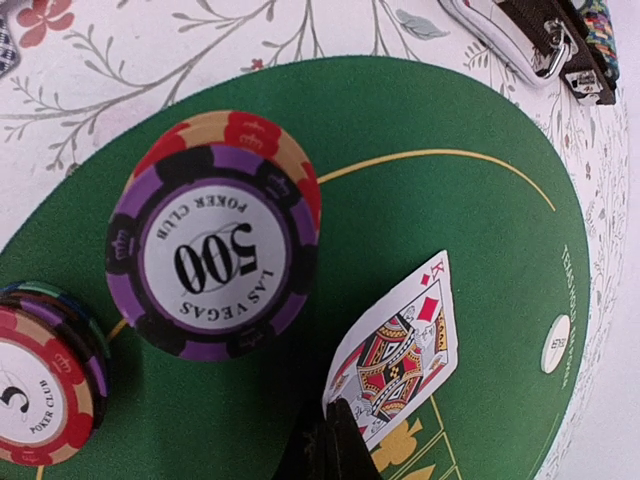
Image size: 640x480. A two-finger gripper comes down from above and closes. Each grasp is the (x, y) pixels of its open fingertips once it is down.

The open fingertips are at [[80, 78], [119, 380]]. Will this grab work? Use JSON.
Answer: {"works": false, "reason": "slips"}

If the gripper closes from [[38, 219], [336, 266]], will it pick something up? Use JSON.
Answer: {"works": true}

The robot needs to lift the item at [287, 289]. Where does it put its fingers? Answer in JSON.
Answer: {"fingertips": [[157, 361], [259, 93]]}

